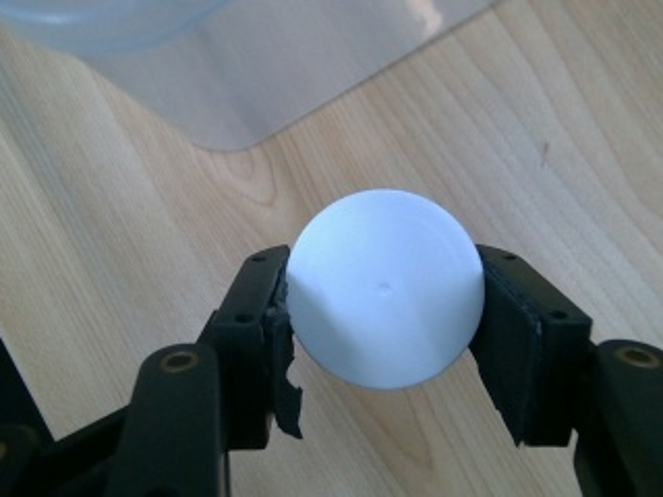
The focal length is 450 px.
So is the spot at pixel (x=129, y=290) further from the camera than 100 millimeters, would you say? yep
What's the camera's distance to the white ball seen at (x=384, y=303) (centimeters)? about 8.7 centimeters
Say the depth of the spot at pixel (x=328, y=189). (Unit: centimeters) about 17.5 centimeters
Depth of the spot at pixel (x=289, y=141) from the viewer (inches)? about 7.0 inches
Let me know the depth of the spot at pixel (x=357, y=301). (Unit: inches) about 3.4 inches
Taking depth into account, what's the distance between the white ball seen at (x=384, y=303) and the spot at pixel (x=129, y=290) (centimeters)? about 12.6 centimeters
